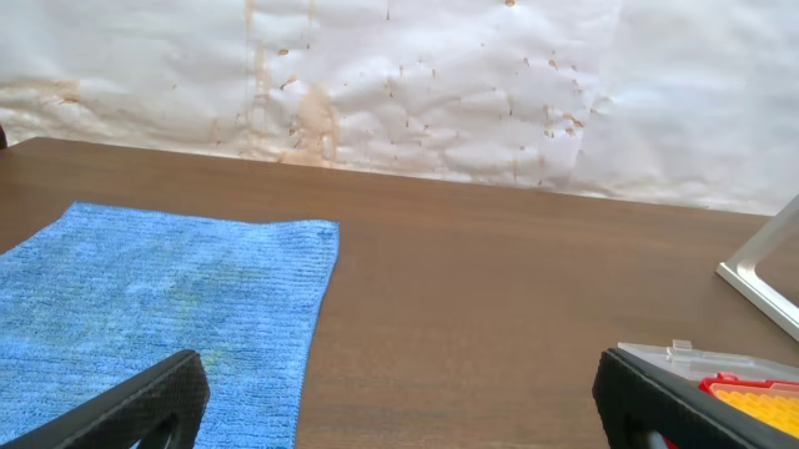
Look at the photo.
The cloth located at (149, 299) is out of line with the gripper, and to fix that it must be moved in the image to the right.
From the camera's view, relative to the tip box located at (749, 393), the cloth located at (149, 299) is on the left.
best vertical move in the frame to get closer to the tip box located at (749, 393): down
